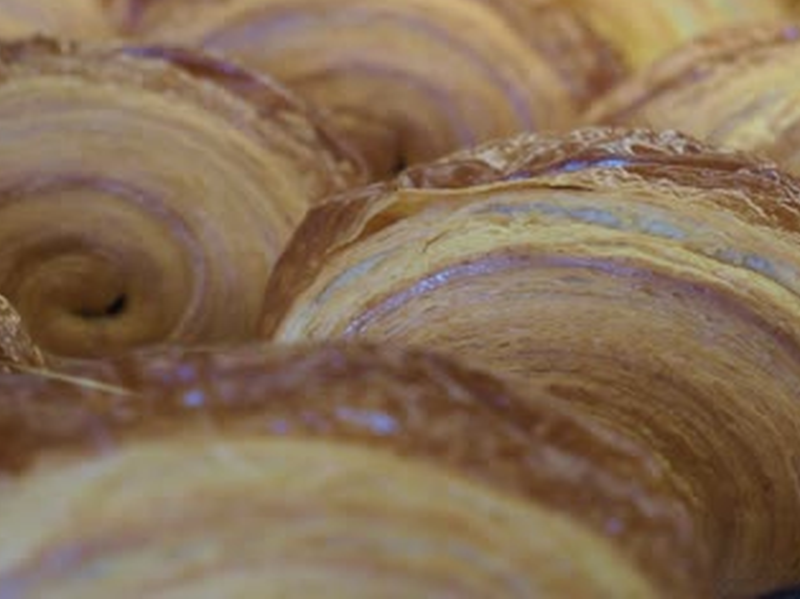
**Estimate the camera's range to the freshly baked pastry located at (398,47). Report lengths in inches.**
21.7 in

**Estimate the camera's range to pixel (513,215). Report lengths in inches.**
16.7 in

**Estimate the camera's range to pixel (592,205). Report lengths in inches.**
16.6 in

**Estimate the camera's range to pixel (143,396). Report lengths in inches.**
13.8 in

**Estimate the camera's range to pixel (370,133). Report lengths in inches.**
21.5 in

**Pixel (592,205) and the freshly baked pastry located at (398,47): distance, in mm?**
138 mm

